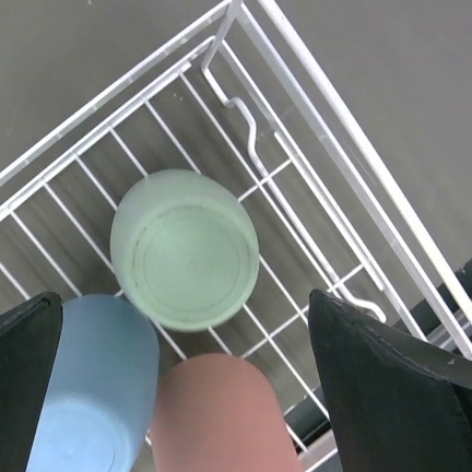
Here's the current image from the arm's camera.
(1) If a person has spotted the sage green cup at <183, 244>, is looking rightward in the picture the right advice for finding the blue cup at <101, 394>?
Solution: no
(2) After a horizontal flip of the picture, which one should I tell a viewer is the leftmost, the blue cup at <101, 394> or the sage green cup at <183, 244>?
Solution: the sage green cup
